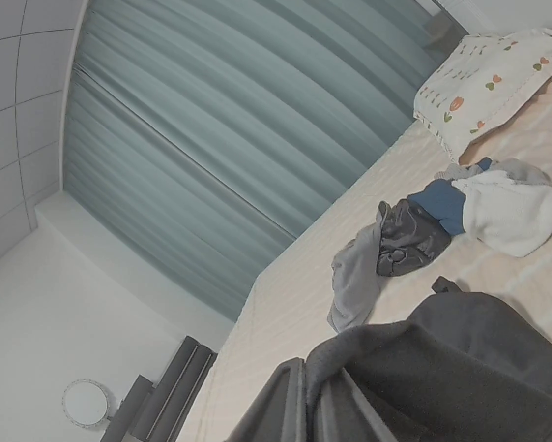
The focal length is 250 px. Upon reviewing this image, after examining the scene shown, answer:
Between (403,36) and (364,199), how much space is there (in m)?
0.973

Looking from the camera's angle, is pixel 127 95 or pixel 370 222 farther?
pixel 127 95

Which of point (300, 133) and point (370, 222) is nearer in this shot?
point (370, 222)

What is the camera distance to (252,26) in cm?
130.3

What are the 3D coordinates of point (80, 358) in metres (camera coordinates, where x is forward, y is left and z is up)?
(2.149, 2.125, -1.426)

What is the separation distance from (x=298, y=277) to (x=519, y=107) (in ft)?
3.201

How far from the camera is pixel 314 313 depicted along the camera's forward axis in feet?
2.428

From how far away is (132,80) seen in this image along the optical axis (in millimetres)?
1713

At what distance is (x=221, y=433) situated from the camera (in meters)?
0.694

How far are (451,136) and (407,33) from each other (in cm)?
99.9

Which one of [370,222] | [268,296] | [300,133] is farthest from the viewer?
[300,133]

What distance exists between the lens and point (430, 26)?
99.5 centimetres

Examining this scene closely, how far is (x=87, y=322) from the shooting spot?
2404 millimetres

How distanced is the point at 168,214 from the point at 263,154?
46.45 inches

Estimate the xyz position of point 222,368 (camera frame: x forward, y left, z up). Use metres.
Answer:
(1.139, 0.273, -0.721)

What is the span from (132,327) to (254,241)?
1870mm

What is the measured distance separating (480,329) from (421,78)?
145.6 centimetres

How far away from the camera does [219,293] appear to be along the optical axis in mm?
2784

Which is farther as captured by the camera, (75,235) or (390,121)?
(75,235)

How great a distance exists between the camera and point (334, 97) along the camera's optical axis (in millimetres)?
1396

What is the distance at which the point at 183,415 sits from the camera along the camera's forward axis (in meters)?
2.061

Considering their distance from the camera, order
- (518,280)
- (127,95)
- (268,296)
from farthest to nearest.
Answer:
(127,95) → (268,296) → (518,280)

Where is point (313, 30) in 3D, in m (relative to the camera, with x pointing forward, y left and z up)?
(1.228, -0.188, 1.073)
